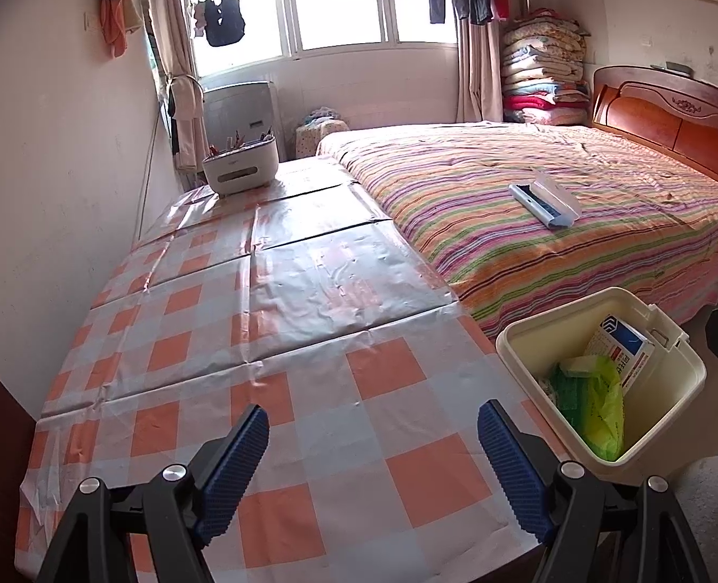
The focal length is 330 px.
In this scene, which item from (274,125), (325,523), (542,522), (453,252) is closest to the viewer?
(542,522)

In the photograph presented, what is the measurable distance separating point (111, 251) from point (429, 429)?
40.27 inches

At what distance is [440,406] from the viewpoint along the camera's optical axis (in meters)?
0.234

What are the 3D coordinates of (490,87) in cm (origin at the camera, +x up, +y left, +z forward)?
(177.2, -108.2, 223.3)

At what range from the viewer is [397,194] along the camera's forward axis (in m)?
0.656

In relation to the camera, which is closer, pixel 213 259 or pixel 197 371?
pixel 197 371

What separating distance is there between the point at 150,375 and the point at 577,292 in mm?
580

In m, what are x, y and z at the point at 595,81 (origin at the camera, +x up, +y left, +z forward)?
(1.706, -1.787, 1.649)

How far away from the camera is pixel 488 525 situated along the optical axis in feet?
0.497

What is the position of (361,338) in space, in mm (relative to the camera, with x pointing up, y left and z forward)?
(-45, -3, 309)

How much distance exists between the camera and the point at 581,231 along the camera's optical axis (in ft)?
1.418

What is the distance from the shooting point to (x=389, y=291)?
36.5cm

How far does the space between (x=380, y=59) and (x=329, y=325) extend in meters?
2.764

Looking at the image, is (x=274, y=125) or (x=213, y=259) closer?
(x=213, y=259)

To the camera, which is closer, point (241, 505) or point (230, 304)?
point (241, 505)

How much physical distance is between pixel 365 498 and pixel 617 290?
1.179 feet

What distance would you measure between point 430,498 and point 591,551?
0.161 meters

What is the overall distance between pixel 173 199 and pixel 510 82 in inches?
105.26

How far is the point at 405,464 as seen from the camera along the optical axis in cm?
19.9

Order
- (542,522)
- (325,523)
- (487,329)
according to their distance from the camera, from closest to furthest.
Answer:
(542,522) → (325,523) → (487,329)

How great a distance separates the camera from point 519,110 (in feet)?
7.108

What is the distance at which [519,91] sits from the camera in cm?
210.2

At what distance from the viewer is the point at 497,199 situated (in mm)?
547
